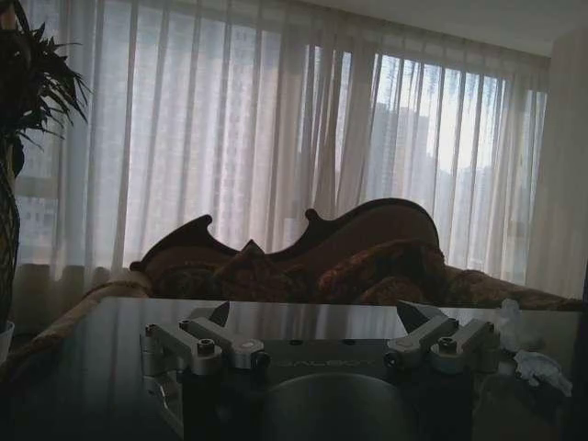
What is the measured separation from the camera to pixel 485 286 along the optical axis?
1.634m

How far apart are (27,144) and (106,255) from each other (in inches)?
31.44

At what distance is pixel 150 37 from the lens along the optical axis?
2.243m

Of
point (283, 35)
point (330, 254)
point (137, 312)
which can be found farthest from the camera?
point (283, 35)

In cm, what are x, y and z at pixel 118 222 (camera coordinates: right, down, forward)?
(-111.3, -0.7, 226.8)

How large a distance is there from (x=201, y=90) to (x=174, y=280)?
4.495ft

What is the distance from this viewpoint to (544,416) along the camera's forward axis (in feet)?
1.179

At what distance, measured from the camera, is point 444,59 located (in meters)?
2.745

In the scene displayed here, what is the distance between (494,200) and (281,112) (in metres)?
1.868

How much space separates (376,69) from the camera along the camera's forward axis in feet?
8.628

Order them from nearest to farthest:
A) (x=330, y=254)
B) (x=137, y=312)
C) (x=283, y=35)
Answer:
(x=137, y=312) → (x=330, y=254) → (x=283, y=35)

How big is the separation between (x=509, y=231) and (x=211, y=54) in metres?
2.673

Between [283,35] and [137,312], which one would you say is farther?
[283,35]

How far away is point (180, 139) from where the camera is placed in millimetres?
2328

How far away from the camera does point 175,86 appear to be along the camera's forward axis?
229.6 centimetres

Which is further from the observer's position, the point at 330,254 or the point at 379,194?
the point at 379,194

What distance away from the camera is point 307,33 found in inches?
97.58

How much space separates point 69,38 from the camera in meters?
2.152

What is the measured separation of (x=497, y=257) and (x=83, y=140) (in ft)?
10.397

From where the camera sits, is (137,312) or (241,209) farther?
(241,209)

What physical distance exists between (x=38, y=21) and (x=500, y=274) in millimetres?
3667

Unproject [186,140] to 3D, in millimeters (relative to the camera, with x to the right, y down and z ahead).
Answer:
(-698, -542, 2337)

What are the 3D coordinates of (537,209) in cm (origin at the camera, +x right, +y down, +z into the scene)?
(161.2, -9.9, 238.0)
